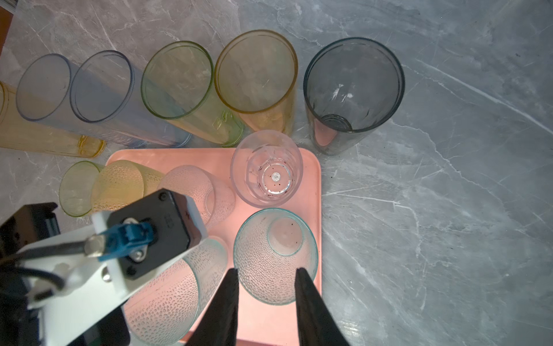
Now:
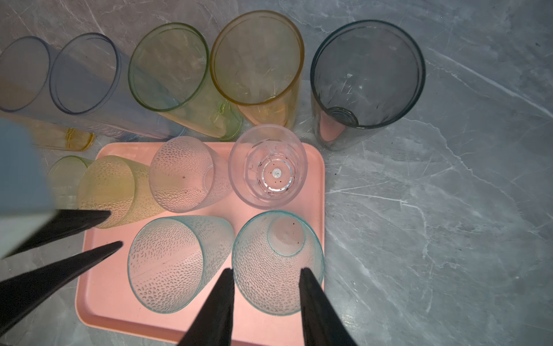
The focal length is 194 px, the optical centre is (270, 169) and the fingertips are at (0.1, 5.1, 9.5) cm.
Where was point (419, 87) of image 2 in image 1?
[399, 95]
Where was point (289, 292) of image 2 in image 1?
[287, 286]
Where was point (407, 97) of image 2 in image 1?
[390, 104]
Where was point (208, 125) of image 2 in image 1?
[212, 132]
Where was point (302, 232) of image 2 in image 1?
[300, 232]
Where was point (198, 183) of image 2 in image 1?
[203, 186]
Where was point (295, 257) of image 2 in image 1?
[293, 256]
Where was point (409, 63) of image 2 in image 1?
[391, 74]
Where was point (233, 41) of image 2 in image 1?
[234, 56]
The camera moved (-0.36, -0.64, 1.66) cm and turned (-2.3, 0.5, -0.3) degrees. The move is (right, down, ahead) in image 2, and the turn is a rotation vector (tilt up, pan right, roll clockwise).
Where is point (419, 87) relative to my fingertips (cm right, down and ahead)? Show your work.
In image 1: (399, 95)
Lens distortion: small
Without the rotation = (399, 95) rotated by (2.3, -0.5, 0.3) degrees = (399, 87)
Disparity in x = 399 − 419 = -20 px
Pixels from centre = 399 − 270 = 129 px
Depth = (focal length × move right − pixels from centre × move ahead) ÷ disparity = (194 × (-0.36) − 129 × 1.66) ÷ (-20) = (-69.84 − 214.14) ÷ (-20) = -283.98 ÷ (-20) = 14.2 cm
Right of the camera ≈ 11.0 cm
Down from the camera ≈ -5.6 cm
Offset = (right, down, depth) − fingertips = (11.0, -5.6, 14.2) − (0.1, 5.1, 9.5) = (10.9, -10.7, 4.7) cm
Would the fingertips close on that exact spot? no
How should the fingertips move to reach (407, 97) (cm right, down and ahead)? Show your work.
In image 1: (390, 104)
Lens distortion: small, but non-square pixels can throw off triangulation
Depth ≈ 15.2 cm
Right of the camera ≈ 10.8 cm
Down from the camera ≈ -5.2 cm
Offset = (right, down, depth) − fingertips = (10.8, -5.2, 15.2) − (0.1, 5.1, 9.5) = (10.7, -10.3, 5.7) cm
Would the fingertips close on that exact spot? no
